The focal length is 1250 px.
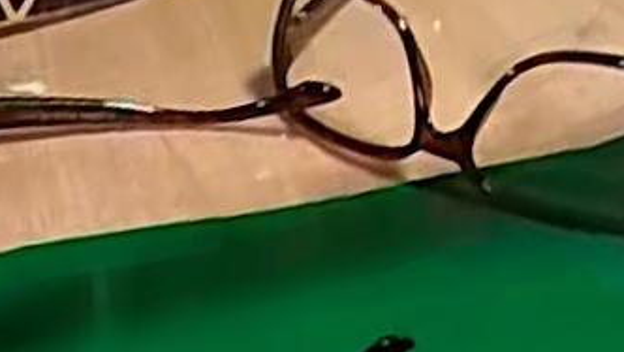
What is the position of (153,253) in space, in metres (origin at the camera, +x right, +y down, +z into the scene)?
(-0.046, 0.022, 0.359)

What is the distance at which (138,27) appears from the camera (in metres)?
0.464

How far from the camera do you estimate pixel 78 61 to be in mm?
459

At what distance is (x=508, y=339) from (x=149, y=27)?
0.202m

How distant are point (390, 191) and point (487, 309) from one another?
0.054m

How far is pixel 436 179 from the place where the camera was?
38.2 cm

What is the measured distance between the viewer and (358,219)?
36.8 centimetres

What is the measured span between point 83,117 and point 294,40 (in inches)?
3.10

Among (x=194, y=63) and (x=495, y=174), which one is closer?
(x=495, y=174)

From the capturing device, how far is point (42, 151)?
1.279 ft

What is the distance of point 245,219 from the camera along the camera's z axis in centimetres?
36.8

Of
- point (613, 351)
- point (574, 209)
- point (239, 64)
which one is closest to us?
point (613, 351)

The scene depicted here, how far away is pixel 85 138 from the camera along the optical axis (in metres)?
0.394

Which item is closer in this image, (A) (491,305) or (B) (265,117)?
(A) (491,305)

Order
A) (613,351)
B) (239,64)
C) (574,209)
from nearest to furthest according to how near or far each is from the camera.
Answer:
(613,351), (574,209), (239,64)

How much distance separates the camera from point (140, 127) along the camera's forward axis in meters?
0.398

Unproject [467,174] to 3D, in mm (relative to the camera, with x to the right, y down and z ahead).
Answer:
(46, -1, 375)

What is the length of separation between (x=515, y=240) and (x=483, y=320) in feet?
0.107

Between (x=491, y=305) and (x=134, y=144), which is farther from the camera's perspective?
(x=134, y=144)

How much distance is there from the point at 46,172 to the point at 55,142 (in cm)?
1.3

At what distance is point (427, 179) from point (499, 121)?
0.035 metres

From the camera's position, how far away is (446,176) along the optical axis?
38.2 centimetres

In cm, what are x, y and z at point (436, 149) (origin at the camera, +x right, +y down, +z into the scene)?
(3.7, -0.8, 36.8)
